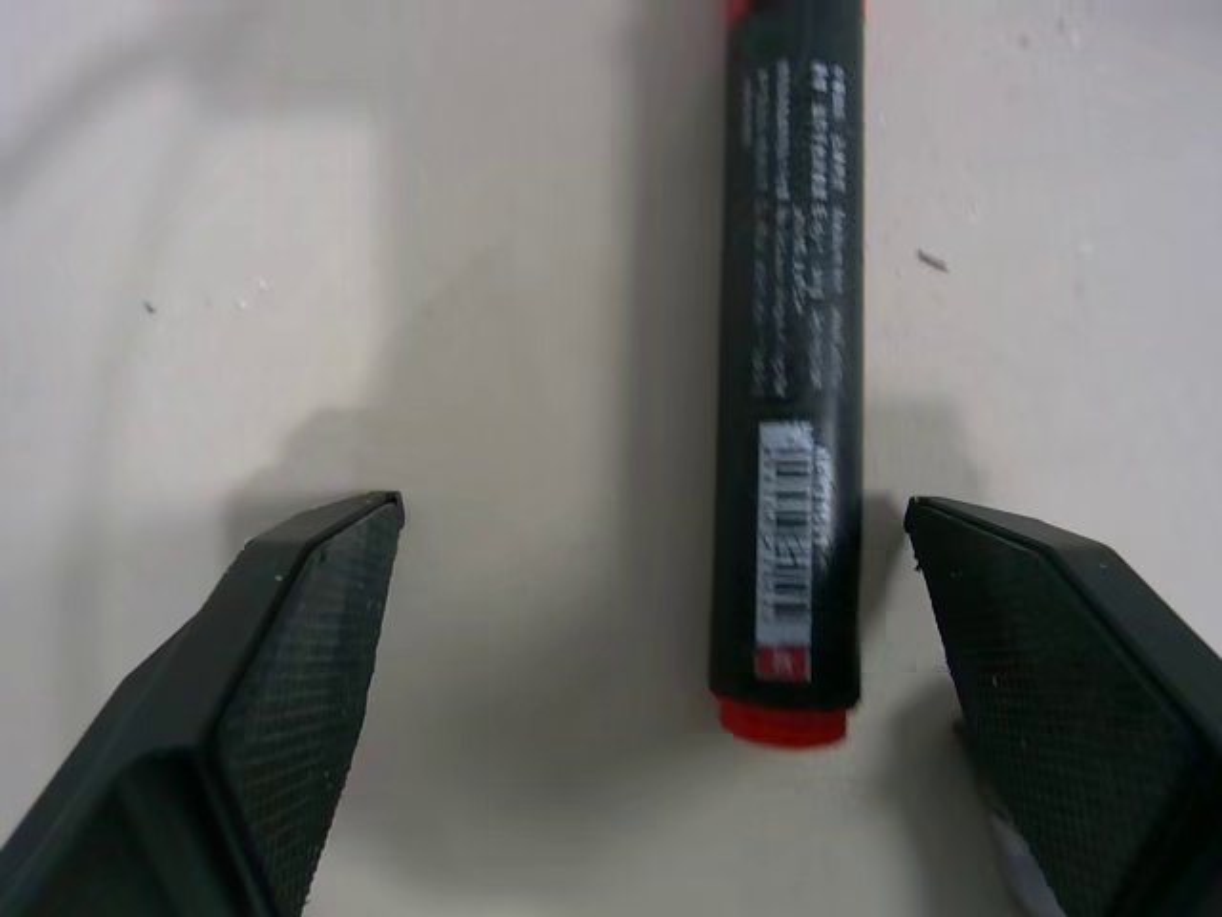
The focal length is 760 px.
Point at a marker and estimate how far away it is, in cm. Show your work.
Location: (789, 363)
Opposite edges: (718, 373), (861, 374)
Span in the image = sqrt((861 - 718)^2 + (374 - 373)^2) = 143 px
Physical span ≈ 1.7 cm
Distance = focal length * physical span / span in the image = 760 * 1.7 / 143 = 9.0 cm
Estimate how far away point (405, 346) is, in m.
0.105
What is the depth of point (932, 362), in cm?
10.3
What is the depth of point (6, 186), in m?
0.106
